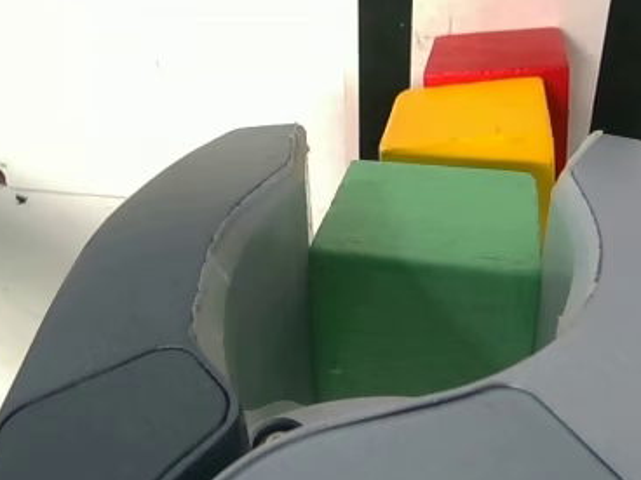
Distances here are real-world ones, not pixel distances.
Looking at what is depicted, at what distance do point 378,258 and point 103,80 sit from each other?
0.604 ft

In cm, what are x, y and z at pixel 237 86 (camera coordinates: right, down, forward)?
(-3.1, -5.8, 25.0)

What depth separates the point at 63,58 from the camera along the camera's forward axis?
25.9 cm

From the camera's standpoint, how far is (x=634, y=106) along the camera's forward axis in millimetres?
223

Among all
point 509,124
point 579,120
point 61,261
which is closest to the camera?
point 509,124

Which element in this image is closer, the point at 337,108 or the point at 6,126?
the point at 337,108

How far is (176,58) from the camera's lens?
0.249 m

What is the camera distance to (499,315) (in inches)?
4.54

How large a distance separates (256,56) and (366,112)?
45 millimetres

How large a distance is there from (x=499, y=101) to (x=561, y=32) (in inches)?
2.35

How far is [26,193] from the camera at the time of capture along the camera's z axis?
30.0 centimetres

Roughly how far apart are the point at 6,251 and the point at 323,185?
0.164 m

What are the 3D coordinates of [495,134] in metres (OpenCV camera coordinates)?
(0.041, -0.025, 0.158)

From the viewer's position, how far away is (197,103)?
25.7 centimetres

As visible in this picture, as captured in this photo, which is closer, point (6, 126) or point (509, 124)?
point (509, 124)

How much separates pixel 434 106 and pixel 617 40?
0.258 feet

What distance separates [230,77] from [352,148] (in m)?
0.053

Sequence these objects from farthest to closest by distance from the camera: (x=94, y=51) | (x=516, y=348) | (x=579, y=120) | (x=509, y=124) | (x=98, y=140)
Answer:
(x=98, y=140), (x=94, y=51), (x=579, y=120), (x=509, y=124), (x=516, y=348)

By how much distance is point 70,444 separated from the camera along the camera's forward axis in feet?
0.221

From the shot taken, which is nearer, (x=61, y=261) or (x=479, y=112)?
(x=479, y=112)

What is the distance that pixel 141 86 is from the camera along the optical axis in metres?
0.258

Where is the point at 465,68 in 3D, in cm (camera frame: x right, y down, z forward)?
(4.1, -4.9, 19.2)

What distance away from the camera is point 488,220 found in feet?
0.413
